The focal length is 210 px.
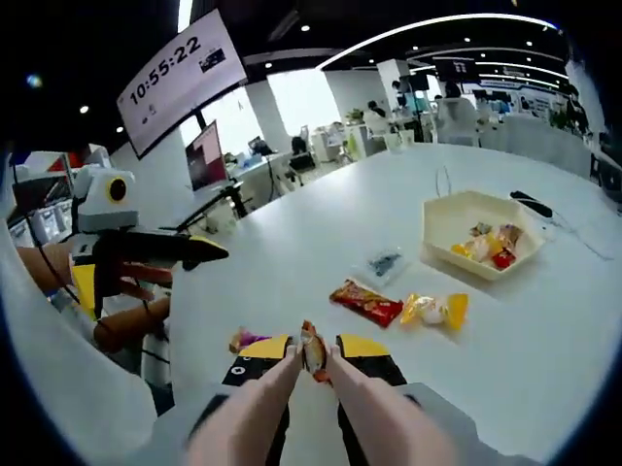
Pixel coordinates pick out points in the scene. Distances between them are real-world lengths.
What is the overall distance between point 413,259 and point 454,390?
18.7 cm

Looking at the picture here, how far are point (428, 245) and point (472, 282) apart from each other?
0.081 m

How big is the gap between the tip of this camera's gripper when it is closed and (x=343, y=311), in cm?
11.5

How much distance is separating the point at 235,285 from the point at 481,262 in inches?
15.34

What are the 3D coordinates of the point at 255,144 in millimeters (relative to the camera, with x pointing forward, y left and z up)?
(4063, 1326, 2146)

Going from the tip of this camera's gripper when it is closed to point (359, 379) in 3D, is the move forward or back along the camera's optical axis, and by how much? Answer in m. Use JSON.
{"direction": "back", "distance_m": 0.067}

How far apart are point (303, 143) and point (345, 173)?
1.850m

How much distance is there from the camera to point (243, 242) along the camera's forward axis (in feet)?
1.589

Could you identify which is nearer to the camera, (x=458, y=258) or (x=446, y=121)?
(x=458, y=258)

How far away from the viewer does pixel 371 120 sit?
9.538 feet

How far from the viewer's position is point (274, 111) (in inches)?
164.92

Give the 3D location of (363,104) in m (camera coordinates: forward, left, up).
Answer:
(4.890, -1.413, 3.963)

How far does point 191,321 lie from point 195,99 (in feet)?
2.197

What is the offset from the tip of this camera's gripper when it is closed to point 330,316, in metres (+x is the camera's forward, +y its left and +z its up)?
(0.108, -0.008, -0.035)

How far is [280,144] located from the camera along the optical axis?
4.565 m

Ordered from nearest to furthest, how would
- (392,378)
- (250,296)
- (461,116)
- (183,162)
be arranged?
(392,378) < (250,296) < (461,116) < (183,162)

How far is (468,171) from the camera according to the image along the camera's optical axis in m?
0.450

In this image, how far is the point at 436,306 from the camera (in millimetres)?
175

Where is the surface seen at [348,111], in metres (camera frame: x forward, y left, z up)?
(4.837, -0.922, 3.604)

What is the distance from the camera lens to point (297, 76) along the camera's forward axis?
13.298ft

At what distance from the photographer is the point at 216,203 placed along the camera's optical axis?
619 millimetres

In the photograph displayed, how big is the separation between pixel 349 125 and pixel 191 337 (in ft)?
13.843

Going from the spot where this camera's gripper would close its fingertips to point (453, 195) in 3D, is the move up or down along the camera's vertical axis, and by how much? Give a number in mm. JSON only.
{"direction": "up", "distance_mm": 140}

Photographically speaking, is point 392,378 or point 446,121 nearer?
point 392,378

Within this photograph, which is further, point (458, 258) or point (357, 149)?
point (357, 149)

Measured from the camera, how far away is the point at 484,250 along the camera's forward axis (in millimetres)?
204

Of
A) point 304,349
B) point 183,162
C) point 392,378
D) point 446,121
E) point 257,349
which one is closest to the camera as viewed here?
point 392,378
